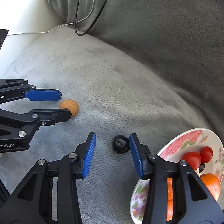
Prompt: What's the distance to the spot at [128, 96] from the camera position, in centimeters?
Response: Roughly 15.5 centimeters.

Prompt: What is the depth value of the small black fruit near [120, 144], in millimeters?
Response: Depth: 124 millimeters.

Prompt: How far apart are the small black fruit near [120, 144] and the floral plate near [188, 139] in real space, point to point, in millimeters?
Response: It comes to 92 millimeters.

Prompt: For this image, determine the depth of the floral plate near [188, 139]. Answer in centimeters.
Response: Close to 11.1 centimeters.

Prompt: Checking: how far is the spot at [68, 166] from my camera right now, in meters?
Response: Roughly 0.064 meters.

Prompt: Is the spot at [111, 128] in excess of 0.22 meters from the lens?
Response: no

